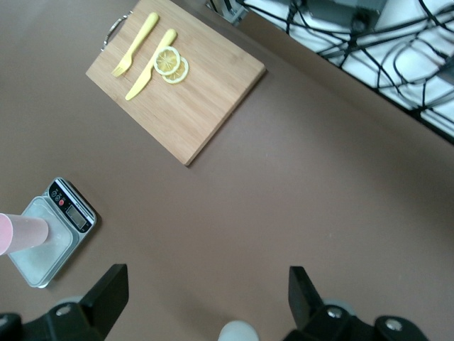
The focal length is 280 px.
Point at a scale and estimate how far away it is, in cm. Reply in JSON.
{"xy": [69, 217], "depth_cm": 57.3}
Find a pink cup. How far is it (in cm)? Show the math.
Pixel: (23, 232)
Endpoints: (24, 216), (24, 249)
Size in pixels = 249 - 216 = 33 px
True size: about 6.1 cm
Depth = focal length * true size / size in pixels = 280 * 6.1 / 33 = 51.8 cm
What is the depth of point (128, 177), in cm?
57.1
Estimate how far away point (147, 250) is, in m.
0.541
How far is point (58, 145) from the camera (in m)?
0.629
